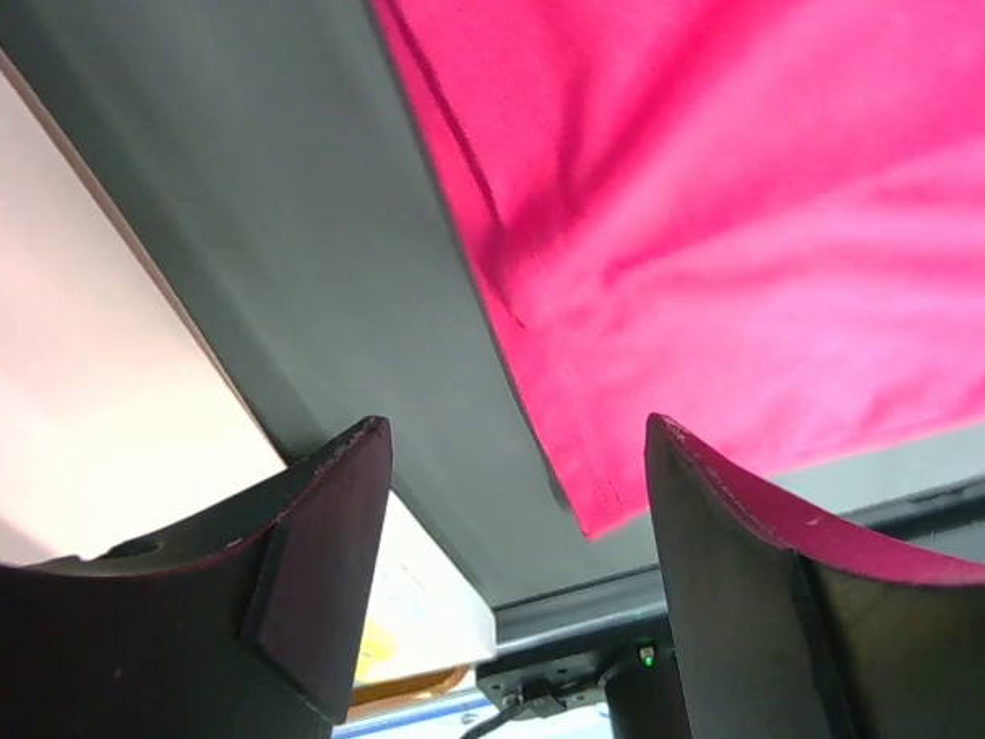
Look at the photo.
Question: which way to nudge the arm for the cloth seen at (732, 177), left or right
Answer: Right.

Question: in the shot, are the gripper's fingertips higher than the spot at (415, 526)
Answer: Yes.

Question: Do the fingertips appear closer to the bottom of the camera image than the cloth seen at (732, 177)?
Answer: Yes.

